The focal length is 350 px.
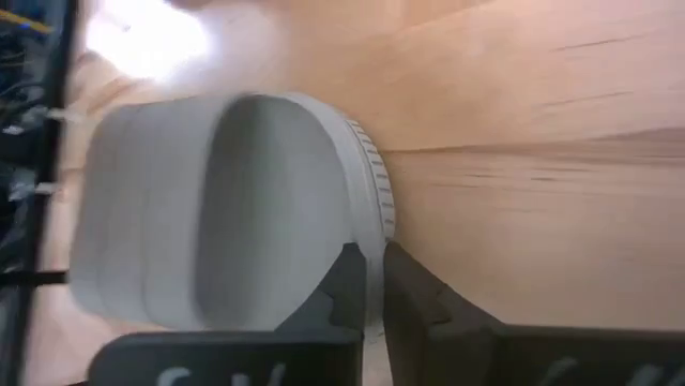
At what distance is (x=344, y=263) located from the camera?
0.287ft

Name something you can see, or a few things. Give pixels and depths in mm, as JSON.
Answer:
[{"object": "grey slide", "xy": [230, 209], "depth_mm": 132}]

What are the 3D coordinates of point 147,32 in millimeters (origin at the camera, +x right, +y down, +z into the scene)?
(-150, -127, 268)

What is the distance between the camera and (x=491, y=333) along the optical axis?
0.043 m

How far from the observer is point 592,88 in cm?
8.6

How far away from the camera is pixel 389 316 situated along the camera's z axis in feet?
0.282

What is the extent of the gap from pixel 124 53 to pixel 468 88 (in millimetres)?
307

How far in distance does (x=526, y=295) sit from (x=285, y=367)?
7.9 centimetres

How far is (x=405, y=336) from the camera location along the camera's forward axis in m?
0.074

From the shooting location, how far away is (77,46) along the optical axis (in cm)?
39.2

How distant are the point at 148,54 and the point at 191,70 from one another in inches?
2.92

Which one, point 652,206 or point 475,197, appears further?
point 475,197

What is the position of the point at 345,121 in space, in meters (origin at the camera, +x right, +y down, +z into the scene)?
(0.002, -0.026, 0.122)

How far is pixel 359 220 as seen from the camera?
10.2 centimetres

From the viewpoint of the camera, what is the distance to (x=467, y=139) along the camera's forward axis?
10.5 cm

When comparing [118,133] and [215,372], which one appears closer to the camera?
[215,372]

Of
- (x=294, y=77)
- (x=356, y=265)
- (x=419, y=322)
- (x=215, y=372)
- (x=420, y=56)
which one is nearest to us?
(x=215, y=372)

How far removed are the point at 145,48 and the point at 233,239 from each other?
0.721 feet
